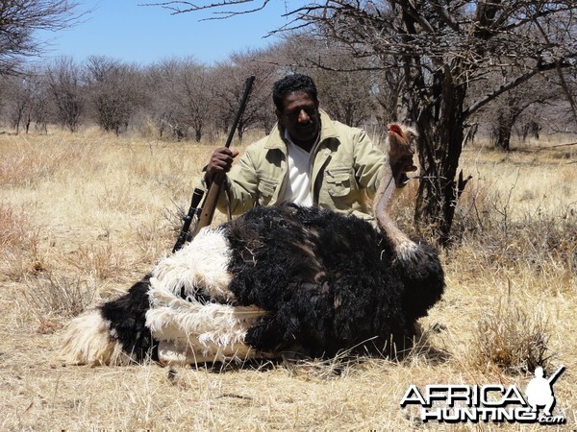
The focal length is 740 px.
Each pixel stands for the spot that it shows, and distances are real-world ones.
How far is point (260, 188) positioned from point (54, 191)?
462 centimetres

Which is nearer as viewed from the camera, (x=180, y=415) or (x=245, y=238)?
(x=180, y=415)

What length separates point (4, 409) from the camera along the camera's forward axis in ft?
9.00

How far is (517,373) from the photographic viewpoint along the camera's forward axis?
3.12 meters

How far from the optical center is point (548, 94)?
583 inches

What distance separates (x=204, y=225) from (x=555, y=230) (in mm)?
2564

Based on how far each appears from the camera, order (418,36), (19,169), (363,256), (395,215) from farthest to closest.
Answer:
(19,169) > (395,215) > (418,36) > (363,256)

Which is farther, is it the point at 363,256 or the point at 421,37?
the point at 421,37

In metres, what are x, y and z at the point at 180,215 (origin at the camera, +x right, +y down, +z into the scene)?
(-0.95, 0.00, 6.56)

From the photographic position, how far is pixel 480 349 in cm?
314

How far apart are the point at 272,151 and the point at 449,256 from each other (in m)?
1.62

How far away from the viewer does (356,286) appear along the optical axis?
3125 millimetres

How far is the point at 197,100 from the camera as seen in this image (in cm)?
2734

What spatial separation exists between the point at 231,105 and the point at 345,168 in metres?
23.0

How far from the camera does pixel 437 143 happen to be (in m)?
5.34

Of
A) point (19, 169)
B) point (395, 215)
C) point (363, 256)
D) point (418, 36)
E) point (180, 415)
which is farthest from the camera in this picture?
point (19, 169)

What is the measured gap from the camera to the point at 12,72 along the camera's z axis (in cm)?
1977

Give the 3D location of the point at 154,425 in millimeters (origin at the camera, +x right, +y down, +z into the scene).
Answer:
(-460, 720, 2549)

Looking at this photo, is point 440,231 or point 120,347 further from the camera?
point 440,231

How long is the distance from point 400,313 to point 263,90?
23.5 meters

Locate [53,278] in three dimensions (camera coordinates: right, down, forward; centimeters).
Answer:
(-156, 42, 494)

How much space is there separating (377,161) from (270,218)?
964mm

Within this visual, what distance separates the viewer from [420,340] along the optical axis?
11.2 ft
